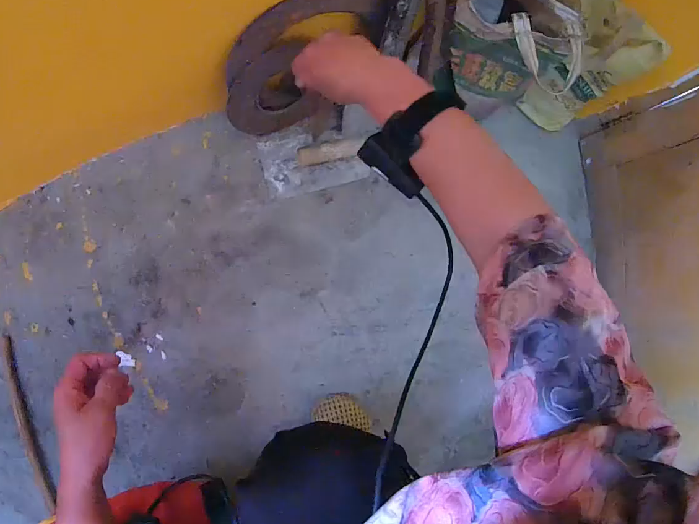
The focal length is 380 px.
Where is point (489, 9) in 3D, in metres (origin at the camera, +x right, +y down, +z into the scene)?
(0.220, -0.342, 0.427)

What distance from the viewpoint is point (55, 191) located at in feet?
1.516

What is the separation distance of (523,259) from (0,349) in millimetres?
723

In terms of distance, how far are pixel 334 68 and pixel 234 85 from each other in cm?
17.0

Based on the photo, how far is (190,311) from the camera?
1.749 ft

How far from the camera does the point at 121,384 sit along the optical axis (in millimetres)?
297

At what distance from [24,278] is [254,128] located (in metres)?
0.452

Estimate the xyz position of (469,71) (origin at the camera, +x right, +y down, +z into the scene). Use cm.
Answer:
(19.8, -28.2, 51.3)

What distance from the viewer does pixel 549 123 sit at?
2.423 ft

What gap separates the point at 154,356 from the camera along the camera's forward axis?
515 millimetres

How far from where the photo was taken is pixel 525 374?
0.643ft

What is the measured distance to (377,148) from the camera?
0.349 meters

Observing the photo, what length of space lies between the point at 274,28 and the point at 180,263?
36.1 cm

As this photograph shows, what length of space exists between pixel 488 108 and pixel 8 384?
94.4cm

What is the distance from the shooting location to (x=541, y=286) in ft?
0.704

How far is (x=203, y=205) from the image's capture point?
54.2 centimetres

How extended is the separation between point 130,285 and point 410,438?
0.562 meters

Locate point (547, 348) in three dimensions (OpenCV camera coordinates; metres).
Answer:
(0.114, 0.050, 0.190)
